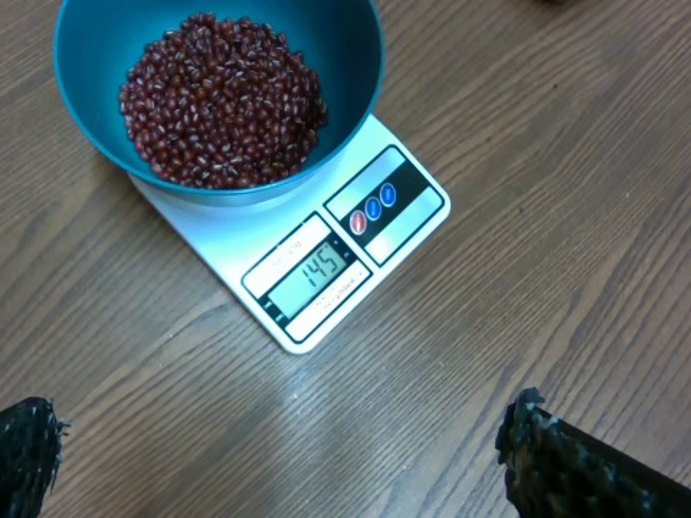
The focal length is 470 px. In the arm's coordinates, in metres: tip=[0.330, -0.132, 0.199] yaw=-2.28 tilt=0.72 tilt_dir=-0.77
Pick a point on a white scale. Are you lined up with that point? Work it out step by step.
White scale: at (303, 251)
Where the gripper would land if lowered straight down: (266, 400)
Error right in the image ≈ 0.020 m
Error up in the image ≈ 0.091 m
Image right, in the arm's axes = (cos(yaw), sin(yaw)) = (cos(-2.28), sin(-2.28)) = (-0.651, -0.759)
Image up, in the arm's axes = (-sin(yaw), cos(yaw)) = (0.759, -0.651)
Move = error right × image right + error up × image up = 0.020 × (-0.651, -0.759) + 0.091 × (0.759, -0.651) = (0.056, -0.074) m
Goal = tip + move = (0.330, -0.132) + (0.056, -0.074) = (0.386, -0.206) m
Length of the move = √(0.056² + (-0.074)²) = 0.093 m
Lined up (within 0.02 m)? 0.093 ≥ 0.02, so no
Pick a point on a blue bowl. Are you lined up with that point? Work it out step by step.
Blue bowl: at (107, 28)
Where the gripper would land if lowered straight down: (266, 400)
Error right in the image ≈ -0.096 m
Error up in the image ≈ 0.205 m
Image right, in the arm's axes = (cos(yaw), sin(yaw)) = (cos(-2.28), sin(-2.28)) = (-0.651, -0.759)
Image up, in the arm's axes = (-sin(yaw), cos(yaw)) = (0.759, -0.651)
Move = error right × image right + error up × image up = -0.096 × (-0.651, -0.759) + 0.205 × (0.759, -0.651) = (0.218, -0.061) m
Goal = tip + move = (0.330, -0.132) + (0.218, -0.061) = (0.548, -0.193) m
Length of the move = √(0.218² + (-0.061)²) = 0.226 m
Lined up (within 0.02 m)? 0.226 ≥ 0.02, so no
